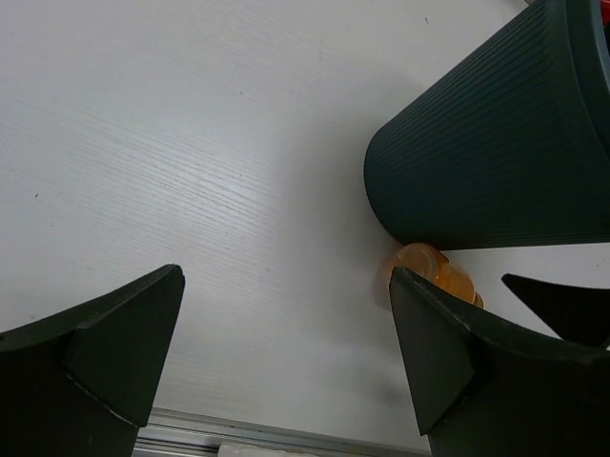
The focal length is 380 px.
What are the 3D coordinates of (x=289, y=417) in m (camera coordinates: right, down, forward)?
(-0.008, 0.167, 0.335)

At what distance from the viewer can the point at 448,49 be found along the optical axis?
1.661 feet

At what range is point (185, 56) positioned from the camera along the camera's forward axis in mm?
350

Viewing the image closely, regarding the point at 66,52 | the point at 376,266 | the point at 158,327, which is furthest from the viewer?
the point at 376,266

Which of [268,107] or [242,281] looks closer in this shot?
[242,281]

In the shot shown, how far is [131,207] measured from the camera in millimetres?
309

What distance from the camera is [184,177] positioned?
332mm

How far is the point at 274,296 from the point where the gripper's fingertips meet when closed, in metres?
0.204

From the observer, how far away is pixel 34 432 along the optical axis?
0.071 m

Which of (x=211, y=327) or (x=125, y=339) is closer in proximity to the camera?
(x=125, y=339)

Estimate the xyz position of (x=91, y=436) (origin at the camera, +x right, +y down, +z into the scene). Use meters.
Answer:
(-0.049, 0.048, 0.087)

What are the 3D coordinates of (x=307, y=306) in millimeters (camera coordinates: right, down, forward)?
(9, 71, 360)

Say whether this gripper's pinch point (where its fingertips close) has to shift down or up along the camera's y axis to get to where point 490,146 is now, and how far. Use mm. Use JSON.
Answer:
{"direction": "up", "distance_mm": 76}

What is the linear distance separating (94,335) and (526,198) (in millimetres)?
258

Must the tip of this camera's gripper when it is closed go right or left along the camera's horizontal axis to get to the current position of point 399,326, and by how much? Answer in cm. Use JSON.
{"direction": "right", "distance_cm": 4.3}

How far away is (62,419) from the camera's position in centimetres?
7.7

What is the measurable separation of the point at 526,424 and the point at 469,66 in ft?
0.918

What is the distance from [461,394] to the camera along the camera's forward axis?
0.274ft

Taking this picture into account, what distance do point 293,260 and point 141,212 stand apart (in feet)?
0.466

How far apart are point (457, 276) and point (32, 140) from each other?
0.382 meters

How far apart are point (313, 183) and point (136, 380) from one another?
0.296 meters

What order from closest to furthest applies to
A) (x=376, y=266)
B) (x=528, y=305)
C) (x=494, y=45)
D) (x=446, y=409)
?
(x=446, y=409), (x=494, y=45), (x=528, y=305), (x=376, y=266)

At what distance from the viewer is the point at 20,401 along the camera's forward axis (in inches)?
2.58

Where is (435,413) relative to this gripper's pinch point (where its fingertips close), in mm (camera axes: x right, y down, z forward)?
(42, 32, -50)

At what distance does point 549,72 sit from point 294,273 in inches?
9.69

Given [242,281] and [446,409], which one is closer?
[446,409]

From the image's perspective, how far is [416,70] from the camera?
0.473m
